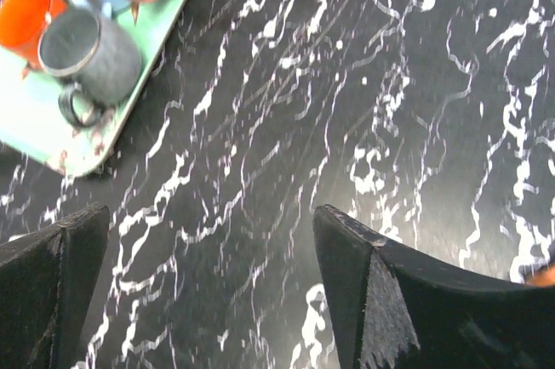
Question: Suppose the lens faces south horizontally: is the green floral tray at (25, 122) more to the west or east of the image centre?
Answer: East.

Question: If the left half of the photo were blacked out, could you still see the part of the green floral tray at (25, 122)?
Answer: No.

